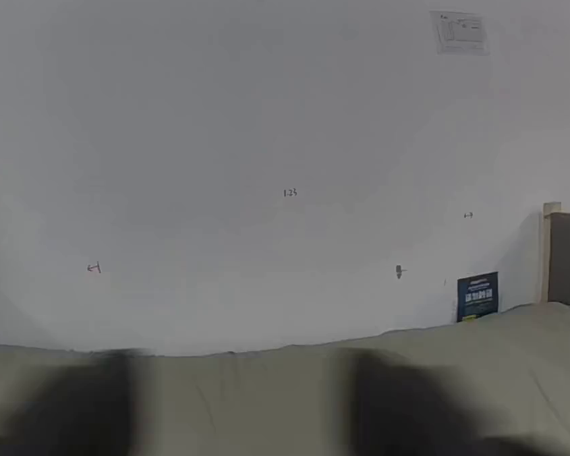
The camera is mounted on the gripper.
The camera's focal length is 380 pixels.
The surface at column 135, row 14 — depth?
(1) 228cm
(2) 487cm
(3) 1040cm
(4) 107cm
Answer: 4
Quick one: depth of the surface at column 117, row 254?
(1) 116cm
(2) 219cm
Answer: 1
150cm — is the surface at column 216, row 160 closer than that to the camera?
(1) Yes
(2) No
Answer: 1
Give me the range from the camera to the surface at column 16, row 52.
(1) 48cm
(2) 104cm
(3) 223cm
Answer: 2
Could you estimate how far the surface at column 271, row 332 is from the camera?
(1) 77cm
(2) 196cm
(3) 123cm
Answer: 3
